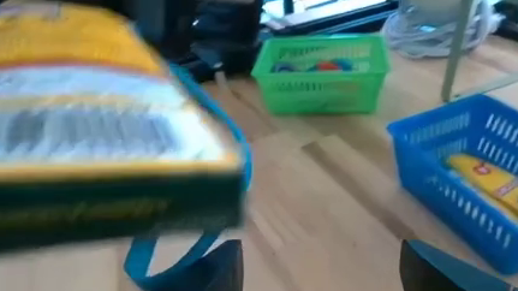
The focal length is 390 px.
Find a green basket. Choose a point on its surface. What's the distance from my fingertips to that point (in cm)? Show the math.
Where the fingertips would meet: at (330, 252), depth ≈ 10.9 cm
Green basket: at (326, 91), depth ≈ 44.6 cm
Forward = object depth - fingertip depth = 44.6 - 10.9 = 33.7 cm
Right of the fingertips ≈ 2.8 cm
Down from the fingertips ≈ -12.5 cm
Straight-line distance = √(forward² + right² + down²) = √(33.7² + 2.8² + (-12.5)²) = 36.1 cm
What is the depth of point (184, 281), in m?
0.077
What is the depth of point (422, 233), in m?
0.315
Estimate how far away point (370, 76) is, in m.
0.428
